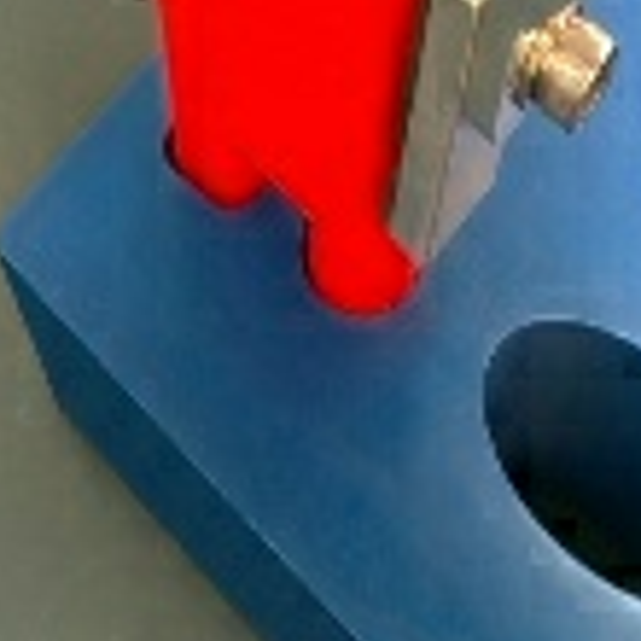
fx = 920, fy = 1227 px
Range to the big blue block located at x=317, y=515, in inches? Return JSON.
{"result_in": 5.9}

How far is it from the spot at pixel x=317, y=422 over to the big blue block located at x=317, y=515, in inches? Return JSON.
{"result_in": 0.5}

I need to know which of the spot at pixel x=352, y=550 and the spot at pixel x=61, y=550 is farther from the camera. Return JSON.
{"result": "spot at pixel x=61, y=550"}

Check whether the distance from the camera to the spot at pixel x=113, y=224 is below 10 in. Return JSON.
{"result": true}

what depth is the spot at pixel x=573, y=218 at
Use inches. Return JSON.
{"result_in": 6.7}

